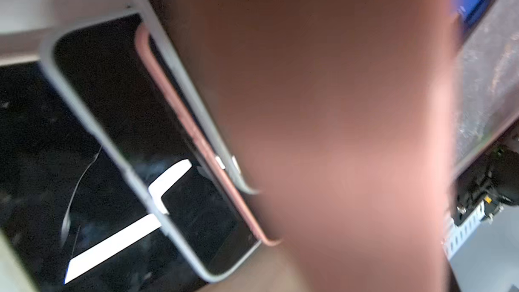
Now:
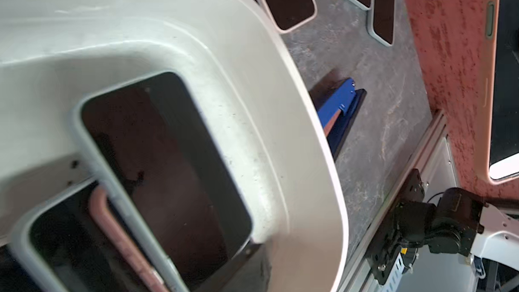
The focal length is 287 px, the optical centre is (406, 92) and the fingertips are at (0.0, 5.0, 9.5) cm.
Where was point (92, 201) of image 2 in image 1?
[136, 36]
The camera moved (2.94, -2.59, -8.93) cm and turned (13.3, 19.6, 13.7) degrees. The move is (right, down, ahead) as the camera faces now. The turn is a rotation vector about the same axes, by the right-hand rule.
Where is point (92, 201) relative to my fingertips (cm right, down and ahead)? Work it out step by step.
In image 1: (136, 36)
Lens distortion: small
Without the rotation = (136, 36) rotated by (-13.3, -19.6, -13.7) degrees = (-159, 213)
Parallax in x = -159 - 92 = -251 px
Pixels from centre = -159 - 406 = -565 px
Depth = (focal length * move right - pixels from centre * move ahead) / parallax = (287 * 2.94 - (-565) * (-8.93)) / (-251) = (843.78 - 5045.45) / (-251) = -4201.67 / (-251) = 16.7 cm
Right of the camera ≈ -18.4 cm
Down from the camera ≈ 6.0 cm
Offset = (right, down, depth) - fingertips = (-18.4, 6.0, 16.7) - (0.0, 5.0, 9.5) = (-18.4, 1.0, 7.2) cm
Between the fingers? no
